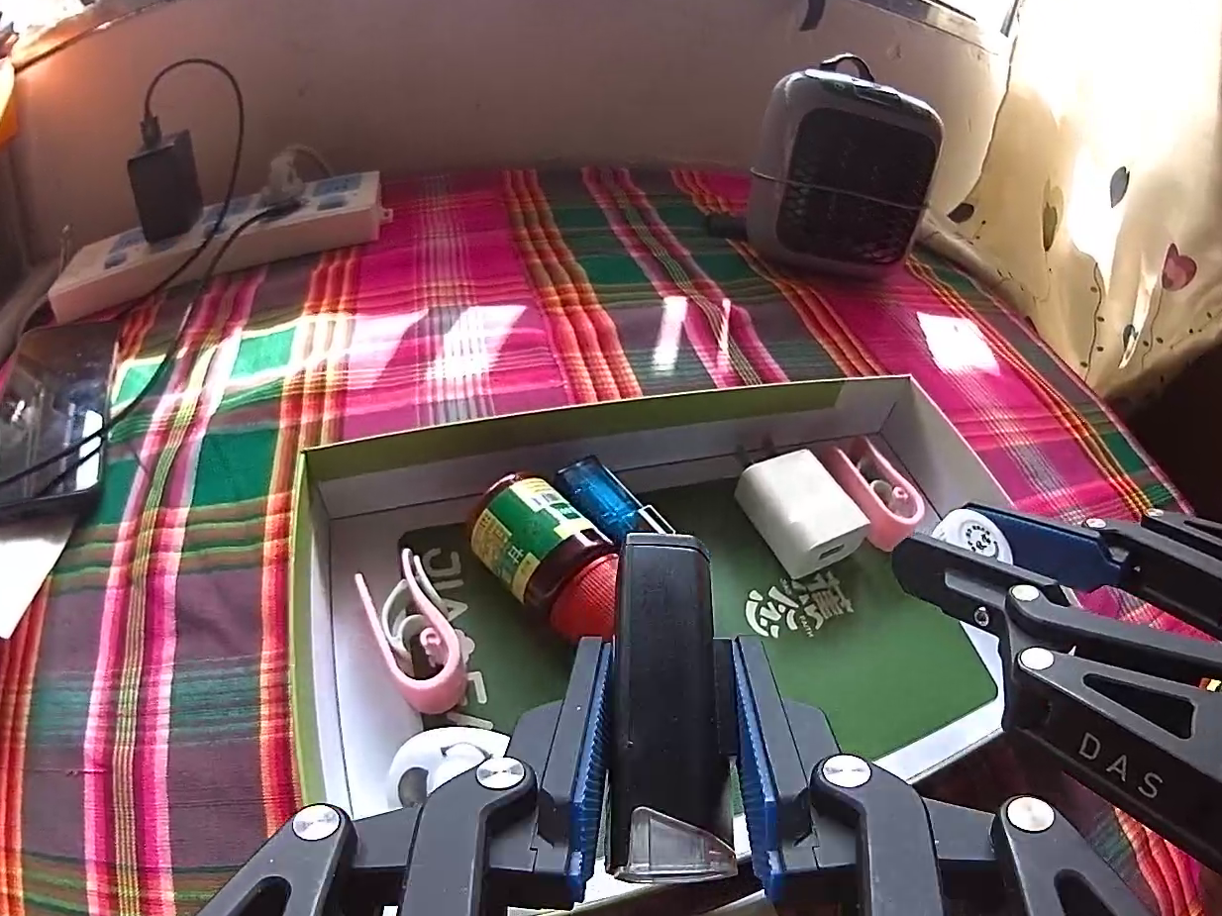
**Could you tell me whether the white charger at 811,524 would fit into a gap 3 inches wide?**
yes

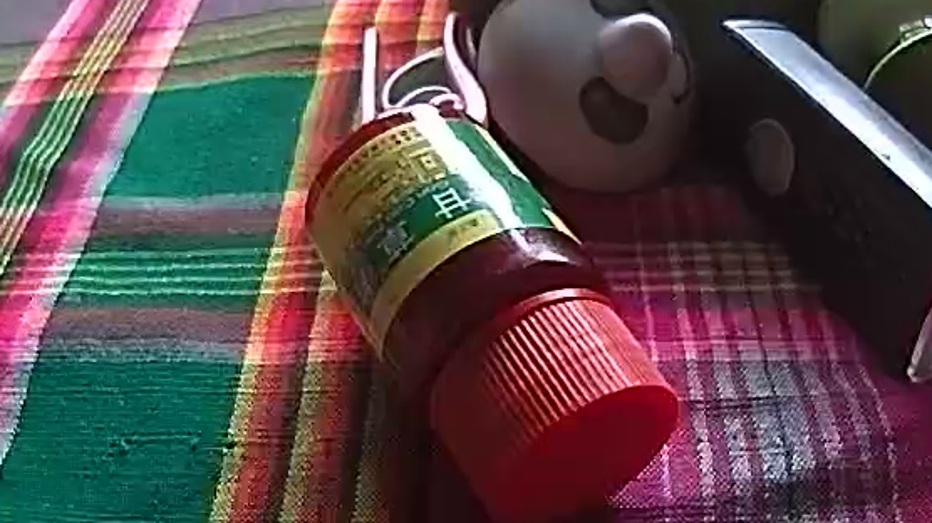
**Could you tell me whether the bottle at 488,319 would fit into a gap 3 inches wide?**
yes

